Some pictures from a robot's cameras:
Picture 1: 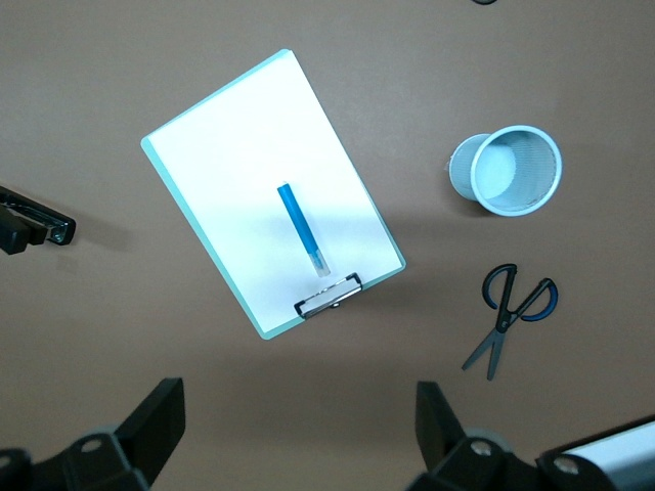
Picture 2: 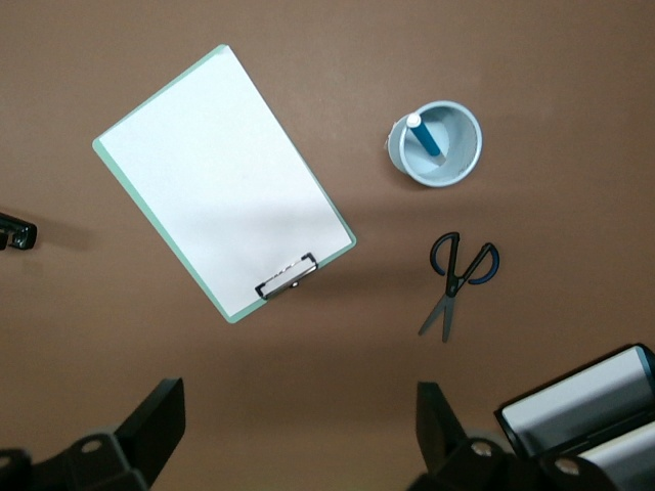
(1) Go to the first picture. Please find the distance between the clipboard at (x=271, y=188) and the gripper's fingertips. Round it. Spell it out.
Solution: thirty-seven centimetres
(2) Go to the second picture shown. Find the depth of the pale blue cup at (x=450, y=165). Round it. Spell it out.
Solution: forty-nine centimetres
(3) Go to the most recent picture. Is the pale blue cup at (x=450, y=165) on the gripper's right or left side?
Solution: right
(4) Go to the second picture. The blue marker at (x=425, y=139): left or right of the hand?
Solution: right
